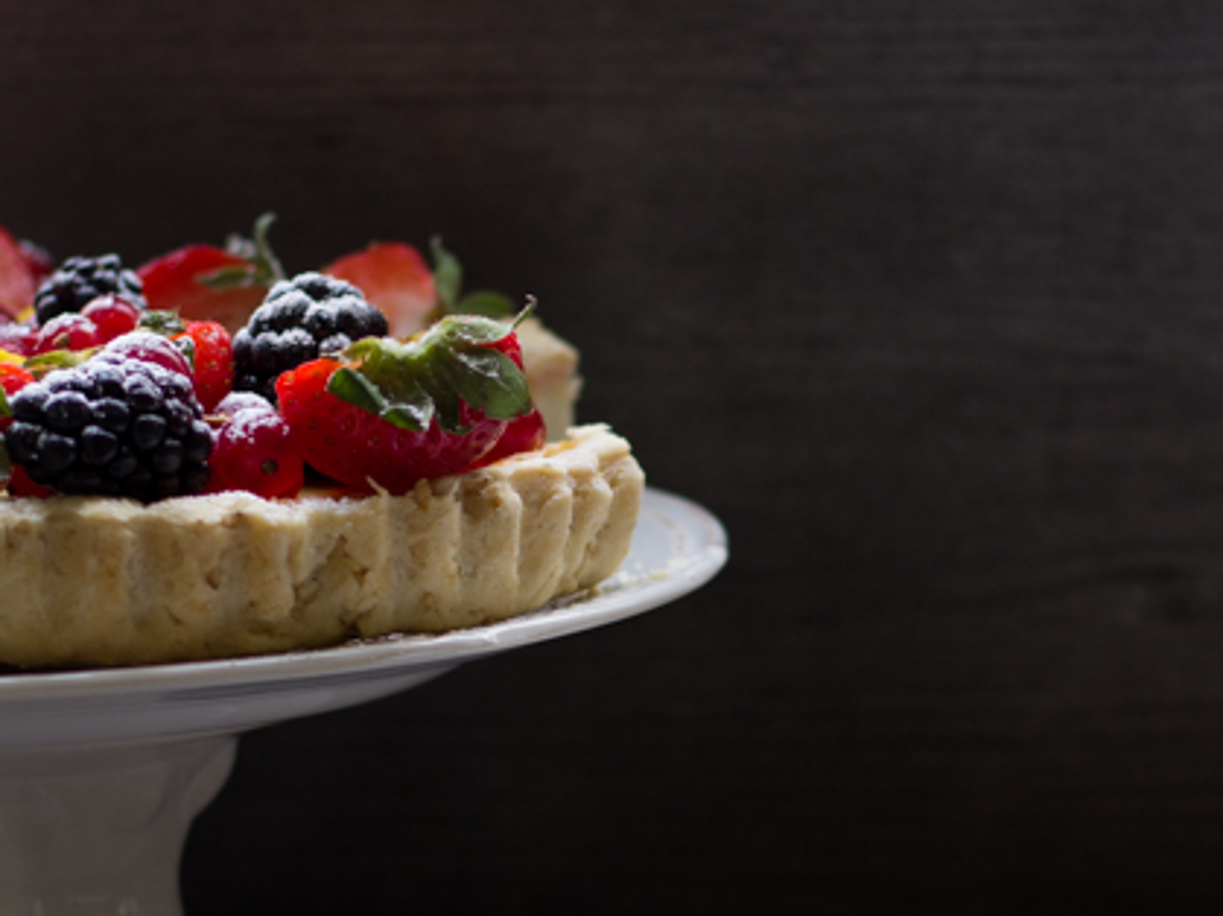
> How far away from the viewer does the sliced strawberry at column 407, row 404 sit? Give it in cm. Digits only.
52.1
